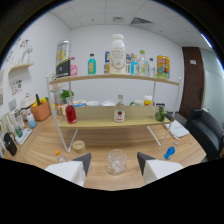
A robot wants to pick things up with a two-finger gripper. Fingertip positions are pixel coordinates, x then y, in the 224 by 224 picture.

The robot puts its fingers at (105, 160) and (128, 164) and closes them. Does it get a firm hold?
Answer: Yes

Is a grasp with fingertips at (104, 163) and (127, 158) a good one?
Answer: Yes

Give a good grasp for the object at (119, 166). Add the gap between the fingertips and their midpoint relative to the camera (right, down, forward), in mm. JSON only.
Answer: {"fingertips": [[104, 161], [128, 162]], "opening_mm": 90, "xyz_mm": [17, 181, 280]}

